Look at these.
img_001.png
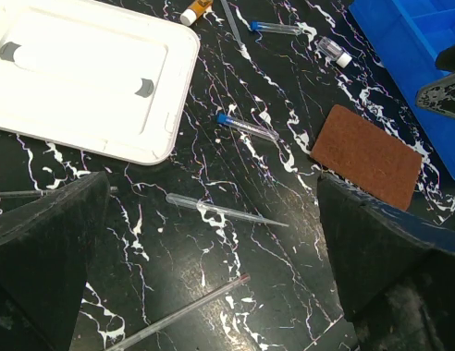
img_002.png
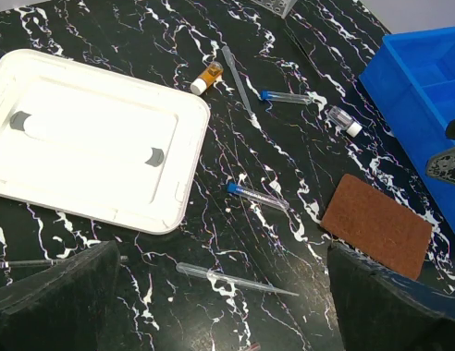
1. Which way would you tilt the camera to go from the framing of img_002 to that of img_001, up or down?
down
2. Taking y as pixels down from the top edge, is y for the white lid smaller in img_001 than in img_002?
yes
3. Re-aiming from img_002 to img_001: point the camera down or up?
down
